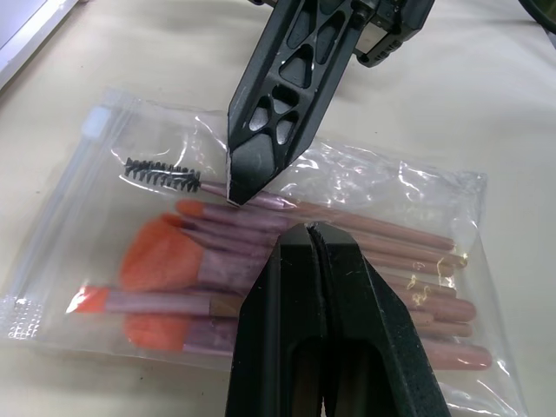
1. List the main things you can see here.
Clear plastic bag, makeup brushes, black gripper parts, pale tabletop
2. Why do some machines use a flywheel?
A flywheel stores rotational energy and helps keep the machine's speed steady.
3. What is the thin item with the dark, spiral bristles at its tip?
It is a spoolie brush, the kind used for lashes or brows.
4. Estimate the distance between the camera and the point @ (155,261). Use m. Return JSON.
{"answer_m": 0.10}
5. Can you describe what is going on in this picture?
A clear plastic bag holding a set of brushes with pinkish handles lies on a pale surface. Black gripper parts reach over the bag from the top and bottom of the view.
